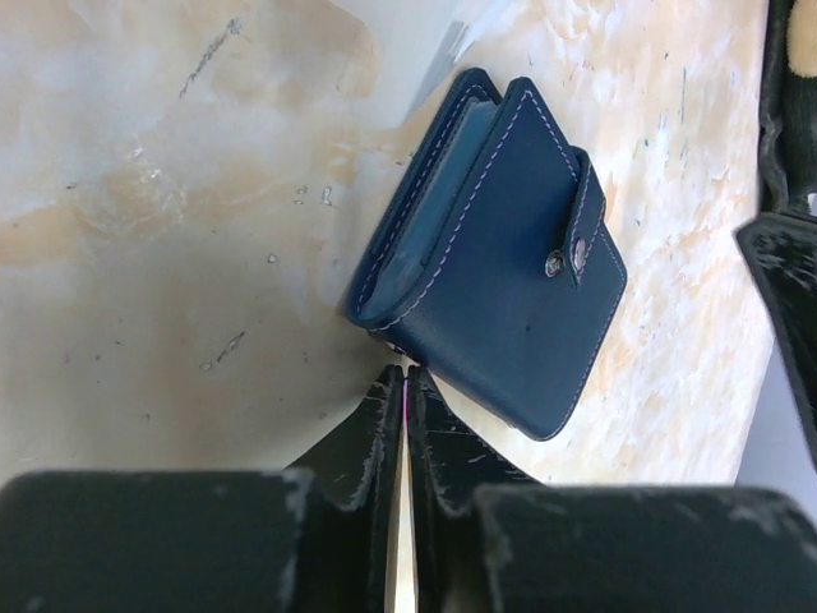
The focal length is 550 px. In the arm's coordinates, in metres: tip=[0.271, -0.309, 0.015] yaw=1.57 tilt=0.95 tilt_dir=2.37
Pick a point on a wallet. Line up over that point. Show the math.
Wallet: pixel (489, 284)
Going straight down, the gripper lands at: (390, 373)
Gap right in the picture ≈ 0.018 m
Gap up in the picture ≈ 0.026 m
Picture right, in the arm's axes = (cos(yaw), sin(yaw)) = (cos(1.57), sin(1.57)) = (0.001, 1.000)
Picture up, in the arm's axes = (-sin(yaw), cos(yaw)) = (-1.000, 0.001)
Move = gap right * picture right + gap up * picture up = 0.018 * (0.001, 1.000) + 0.026 * (-1.000, 0.001) = (-0.026, 0.018) m
Goal = tip + move = (0.271, -0.309) + (-0.026, 0.018) = (0.245, -0.291) m
Distance to move = sqrt((-0.026)^2 + 0.018^2) = 0.032 m
Lined up before moving (within 0.02 m)? 0.032 >= 0.02, so no
